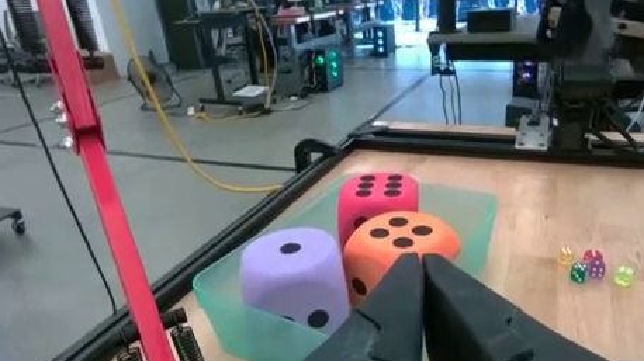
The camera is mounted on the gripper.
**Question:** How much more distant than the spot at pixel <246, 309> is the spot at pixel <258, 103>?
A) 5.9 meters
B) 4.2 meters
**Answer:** B)

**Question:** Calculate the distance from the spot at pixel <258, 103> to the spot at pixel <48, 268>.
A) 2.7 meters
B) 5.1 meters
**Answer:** A)

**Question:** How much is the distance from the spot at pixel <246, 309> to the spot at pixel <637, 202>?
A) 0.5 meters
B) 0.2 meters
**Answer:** A)

